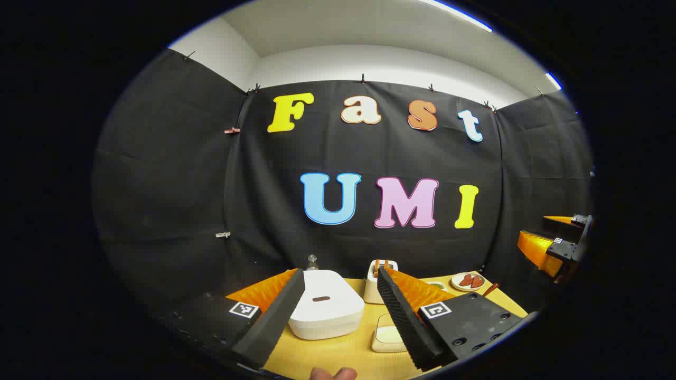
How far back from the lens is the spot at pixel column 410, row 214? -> 84.3 centimetres
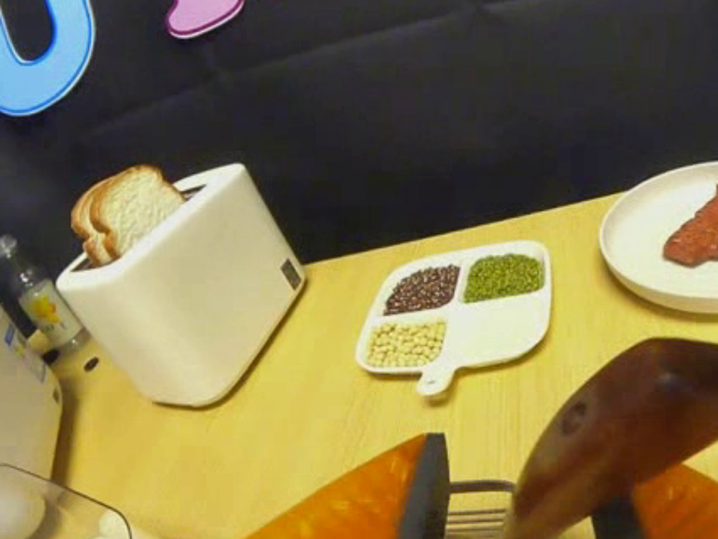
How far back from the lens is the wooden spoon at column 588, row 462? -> 8.5 centimetres
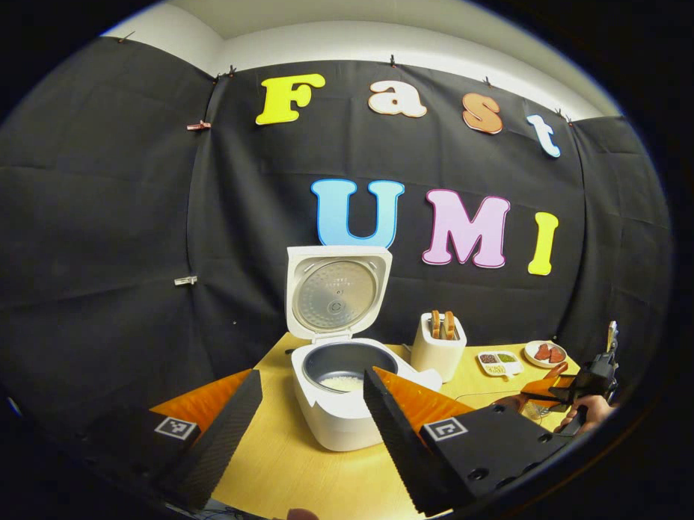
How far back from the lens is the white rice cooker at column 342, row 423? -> 28.6 centimetres
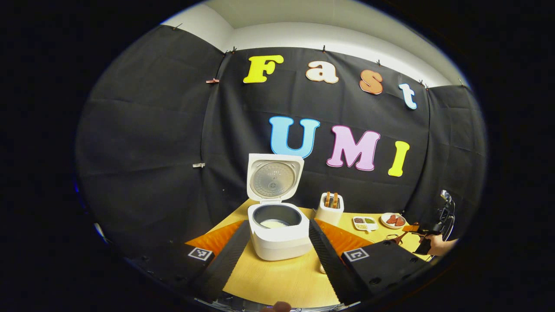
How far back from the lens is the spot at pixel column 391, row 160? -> 72.0 centimetres
